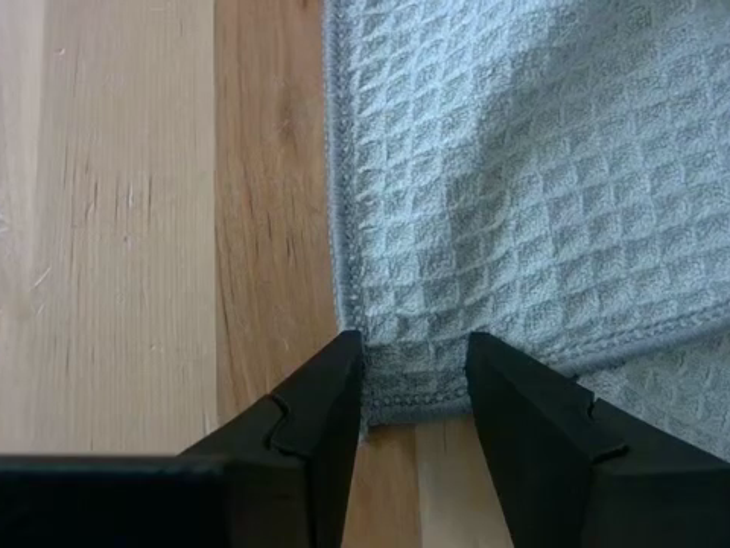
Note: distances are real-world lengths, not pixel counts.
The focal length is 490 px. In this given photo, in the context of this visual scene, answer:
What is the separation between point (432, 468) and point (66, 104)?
12.5cm

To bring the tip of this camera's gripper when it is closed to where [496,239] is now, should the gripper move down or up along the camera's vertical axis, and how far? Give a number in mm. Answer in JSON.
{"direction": "up", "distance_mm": 28}

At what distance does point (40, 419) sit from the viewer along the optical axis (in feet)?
0.381

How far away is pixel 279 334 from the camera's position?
115 millimetres

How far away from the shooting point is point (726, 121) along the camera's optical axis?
10.1 centimetres

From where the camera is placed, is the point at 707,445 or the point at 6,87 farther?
the point at 6,87

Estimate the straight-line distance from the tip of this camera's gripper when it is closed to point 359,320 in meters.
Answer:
0.017

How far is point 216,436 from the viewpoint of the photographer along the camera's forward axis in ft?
0.208

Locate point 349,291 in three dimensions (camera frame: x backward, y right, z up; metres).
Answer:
(-0.111, -0.004, -0.004)

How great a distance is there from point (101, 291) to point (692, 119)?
140 mm

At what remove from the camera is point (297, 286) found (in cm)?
11.6

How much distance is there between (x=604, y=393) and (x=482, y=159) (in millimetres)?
56

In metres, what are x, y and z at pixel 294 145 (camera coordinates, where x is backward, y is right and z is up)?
(-0.120, -0.017, 0.031)

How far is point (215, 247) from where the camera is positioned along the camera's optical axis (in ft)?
0.390

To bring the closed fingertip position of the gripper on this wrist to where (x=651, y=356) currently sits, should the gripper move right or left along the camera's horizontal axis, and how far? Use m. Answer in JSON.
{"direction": "right", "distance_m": 0.047}

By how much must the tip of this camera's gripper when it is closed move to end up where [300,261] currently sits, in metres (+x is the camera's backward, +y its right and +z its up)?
(-0.008, -0.027, 0.023)

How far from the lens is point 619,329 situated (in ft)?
0.332

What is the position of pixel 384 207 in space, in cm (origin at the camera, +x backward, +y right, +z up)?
(-11.5, 0.4, 1.5)

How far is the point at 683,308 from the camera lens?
0.320 ft

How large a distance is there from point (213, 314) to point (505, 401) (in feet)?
0.229

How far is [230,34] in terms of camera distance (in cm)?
12.5

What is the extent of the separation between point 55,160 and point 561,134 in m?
0.121

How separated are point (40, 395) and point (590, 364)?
125 mm

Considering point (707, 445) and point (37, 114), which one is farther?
point (37, 114)
